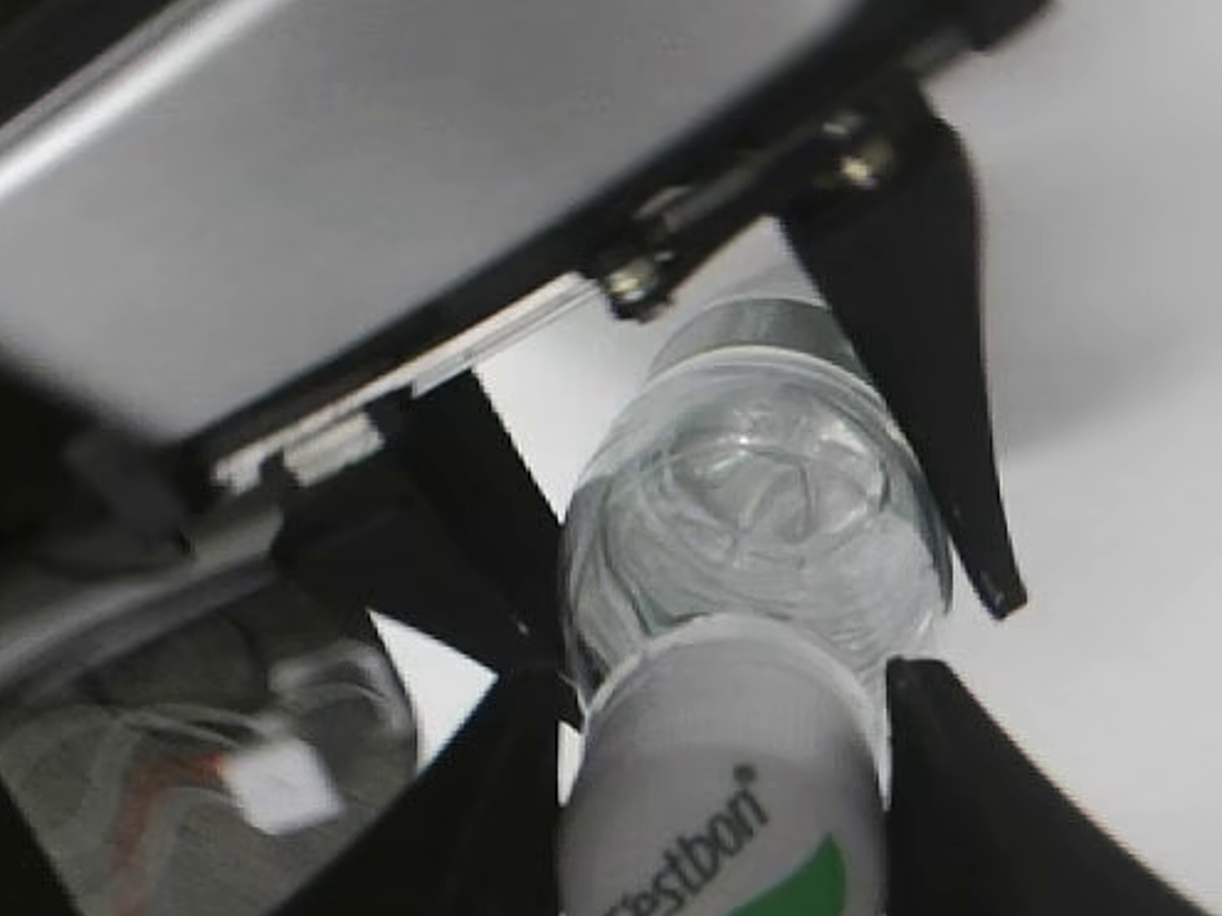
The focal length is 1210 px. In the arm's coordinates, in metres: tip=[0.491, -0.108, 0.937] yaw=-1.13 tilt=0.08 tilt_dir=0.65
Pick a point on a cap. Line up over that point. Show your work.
Cap: pixel (727, 853)
Where the gripper would land: (727, 759)
Offset right in the picture ≈ 0.000 m
Offset up in the picture ≈ 0.001 m
Picture right, in the arm's axes = (cos(yaw), sin(yaw)) = (cos(-1.13), sin(-1.13)) = (0.427, -0.904)
Picture up, in the arm's axes = (-sin(yaw), cos(yaw)) = (0.904, 0.427)
Move = offset right * picture right + offset up * picture up = 0.000 * (0.427, -0.904) + 0.001 * (0.904, 0.427) = (0.001, 0.000) m
Target = tip + move = (0.491, -0.108) + (0.001, 0.000) = (0.492, -0.108) m
Length of the move = sqrt(0.001^2 + 0.000^2) = 0.001 m
Lined up before moving (within 0.02 m)? 0.001 < 0.02, so yes
